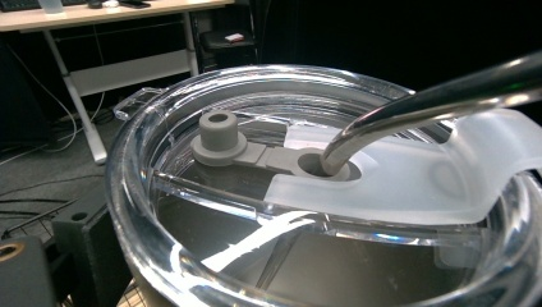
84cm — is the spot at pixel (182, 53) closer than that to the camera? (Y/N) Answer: N
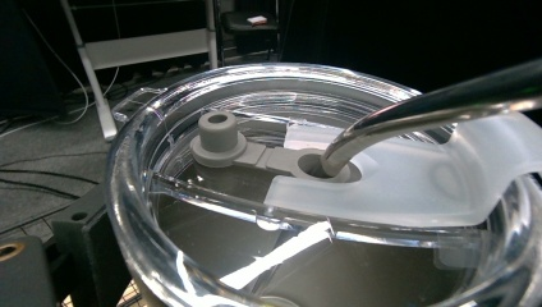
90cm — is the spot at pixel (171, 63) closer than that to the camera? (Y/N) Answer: N
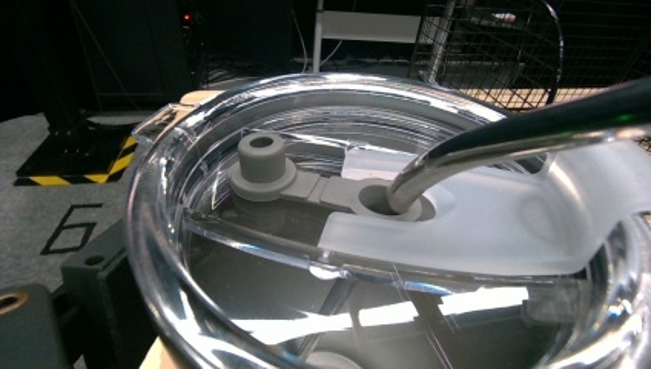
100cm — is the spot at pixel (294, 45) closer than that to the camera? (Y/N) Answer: N
